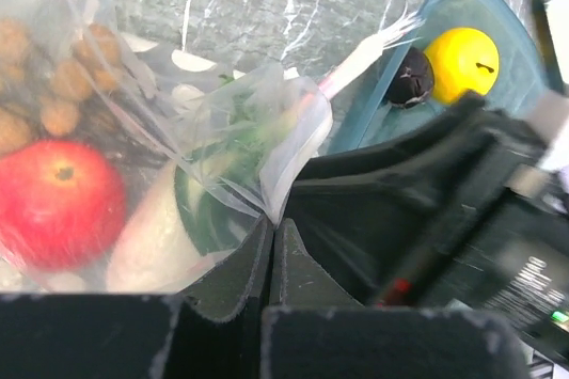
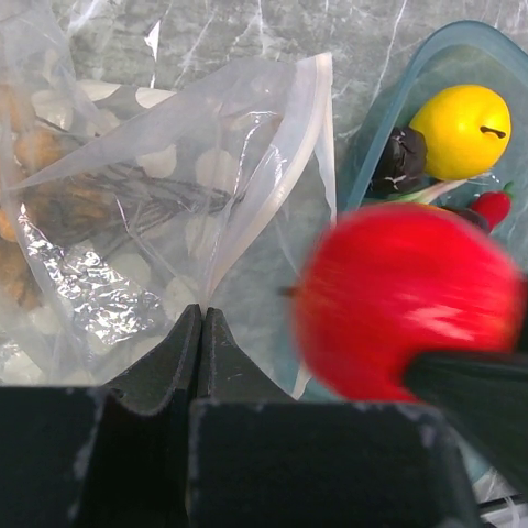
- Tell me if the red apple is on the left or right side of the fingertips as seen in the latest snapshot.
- Right
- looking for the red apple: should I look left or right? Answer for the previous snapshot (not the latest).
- Left
